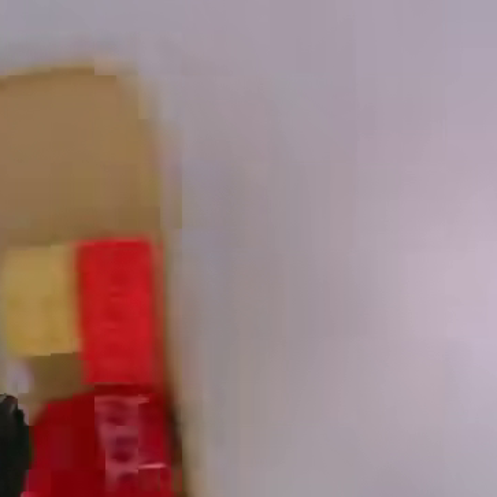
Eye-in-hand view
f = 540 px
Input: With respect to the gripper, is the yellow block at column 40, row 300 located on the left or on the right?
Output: Left
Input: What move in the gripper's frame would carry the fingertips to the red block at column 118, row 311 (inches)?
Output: 2.8 inches left, 2.4 inches down and 4.9 inches forward
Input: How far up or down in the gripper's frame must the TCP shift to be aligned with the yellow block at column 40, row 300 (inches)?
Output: 2.1 inches down
